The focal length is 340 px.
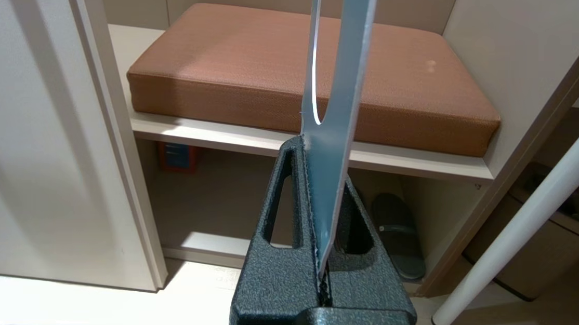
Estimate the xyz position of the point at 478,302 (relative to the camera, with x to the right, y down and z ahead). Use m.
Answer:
(0.499, 0.372, 0.901)

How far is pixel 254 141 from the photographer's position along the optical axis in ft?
2.057

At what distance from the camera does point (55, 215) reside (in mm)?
635

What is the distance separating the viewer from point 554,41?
0.516 metres

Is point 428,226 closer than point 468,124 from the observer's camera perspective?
No

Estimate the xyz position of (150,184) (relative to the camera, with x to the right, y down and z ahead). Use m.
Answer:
(-0.416, 0.065, 0.980)

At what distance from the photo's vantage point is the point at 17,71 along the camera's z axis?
444 mm

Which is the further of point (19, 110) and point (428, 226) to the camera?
point (428, 226)

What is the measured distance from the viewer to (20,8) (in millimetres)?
391

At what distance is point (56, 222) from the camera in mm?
649

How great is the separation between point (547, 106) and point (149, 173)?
0.922 m

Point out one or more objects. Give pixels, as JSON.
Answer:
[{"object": "sign", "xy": [337, 82]}]

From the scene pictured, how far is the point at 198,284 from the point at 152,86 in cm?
50.8

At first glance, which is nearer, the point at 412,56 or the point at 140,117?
the point at 140,117

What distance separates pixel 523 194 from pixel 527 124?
11.82 inches

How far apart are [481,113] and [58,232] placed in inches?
33.79

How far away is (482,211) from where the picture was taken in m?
0.668

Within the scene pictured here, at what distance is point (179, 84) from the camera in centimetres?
60.8
